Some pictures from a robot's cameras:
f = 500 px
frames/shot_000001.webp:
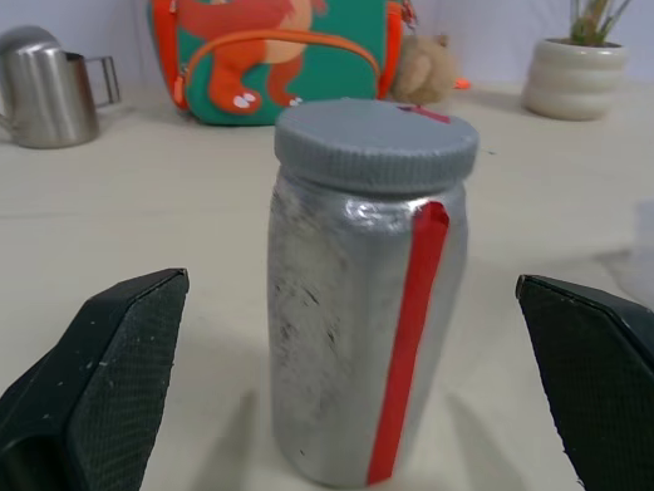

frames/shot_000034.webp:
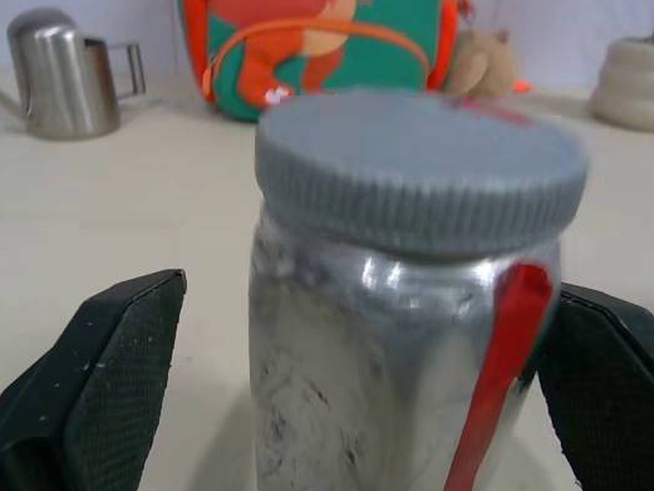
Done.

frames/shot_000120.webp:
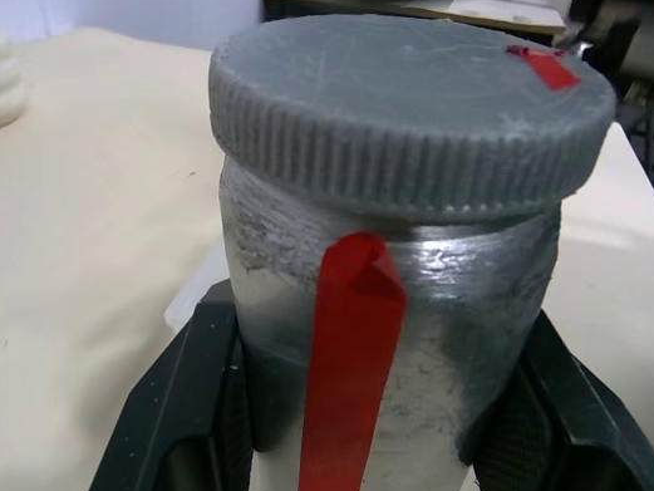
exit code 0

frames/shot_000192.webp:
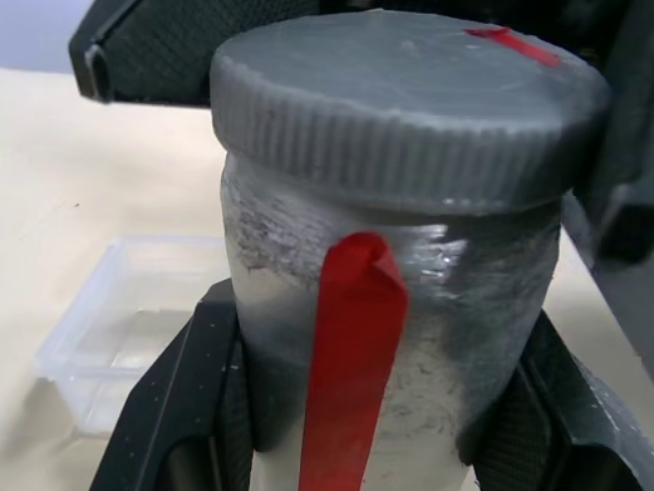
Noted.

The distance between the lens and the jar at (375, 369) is 6 centimetres.
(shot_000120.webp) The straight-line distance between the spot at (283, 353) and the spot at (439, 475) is 3 centimetres.
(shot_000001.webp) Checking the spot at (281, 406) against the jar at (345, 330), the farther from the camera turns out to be the spot at (281, 406).
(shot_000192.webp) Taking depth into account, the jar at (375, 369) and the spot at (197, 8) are 5 centimetres apart.
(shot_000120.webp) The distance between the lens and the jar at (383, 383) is 6 centimetres.
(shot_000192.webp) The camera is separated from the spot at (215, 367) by 6 centimetres.
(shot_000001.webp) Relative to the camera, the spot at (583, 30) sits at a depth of 58 centimetres.
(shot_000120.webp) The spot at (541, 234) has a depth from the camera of 6 centimetres.
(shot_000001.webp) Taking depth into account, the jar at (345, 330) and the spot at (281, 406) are 5 centimetres apart.
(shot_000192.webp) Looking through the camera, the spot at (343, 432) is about 6 centimetres away.
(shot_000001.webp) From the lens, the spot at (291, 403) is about 14 centimetres away.
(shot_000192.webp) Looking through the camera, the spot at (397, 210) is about 5 centimetres away.
